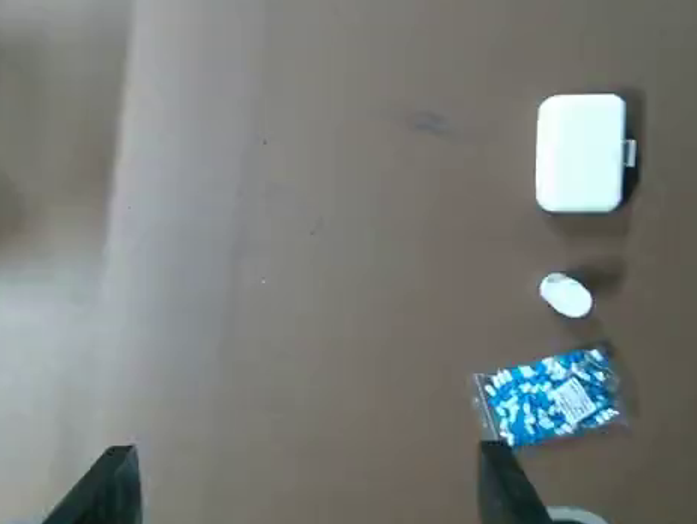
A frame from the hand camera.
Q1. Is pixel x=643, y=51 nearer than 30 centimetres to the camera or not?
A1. nope

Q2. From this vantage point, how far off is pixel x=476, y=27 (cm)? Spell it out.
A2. fifty-five centimetres

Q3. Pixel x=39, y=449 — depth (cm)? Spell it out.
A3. sixty-four centimetres

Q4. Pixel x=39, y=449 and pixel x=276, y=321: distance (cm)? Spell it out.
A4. thirty centimetres

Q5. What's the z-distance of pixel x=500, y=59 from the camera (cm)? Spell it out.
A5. fifty-five centimetres

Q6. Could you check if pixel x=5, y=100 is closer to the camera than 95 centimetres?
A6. yep

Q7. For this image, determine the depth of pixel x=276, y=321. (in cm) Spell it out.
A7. sixty centimetres

